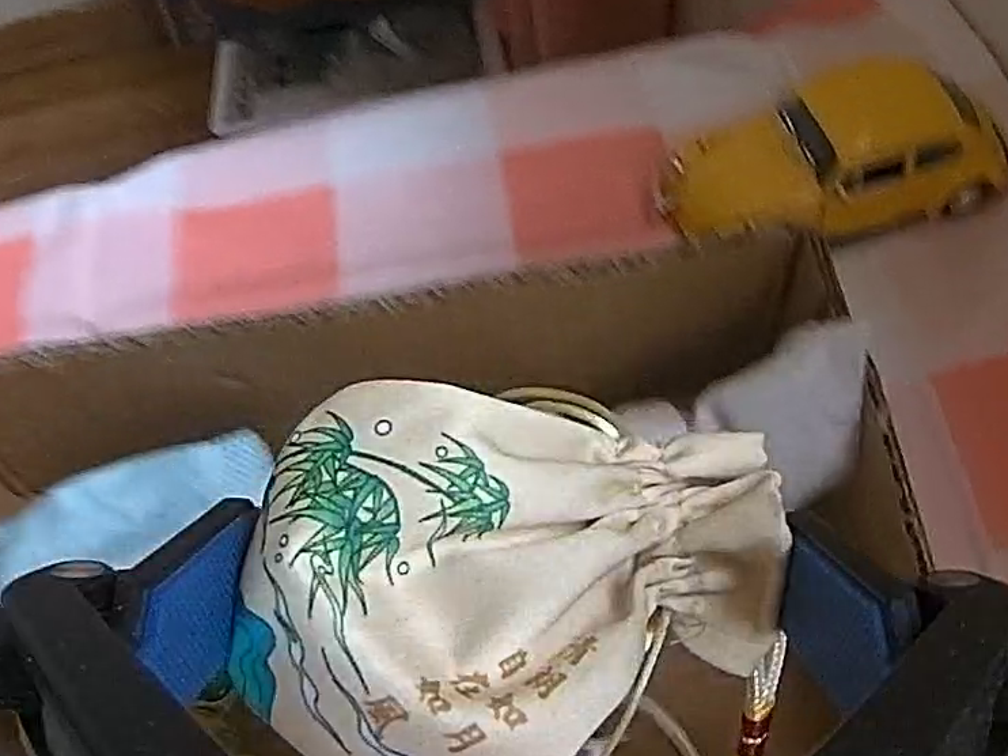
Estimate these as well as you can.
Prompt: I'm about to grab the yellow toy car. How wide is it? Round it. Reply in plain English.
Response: About 5 centimetres, judging by the image.

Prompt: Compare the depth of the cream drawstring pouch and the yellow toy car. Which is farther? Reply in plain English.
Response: That's the yellow toy car.

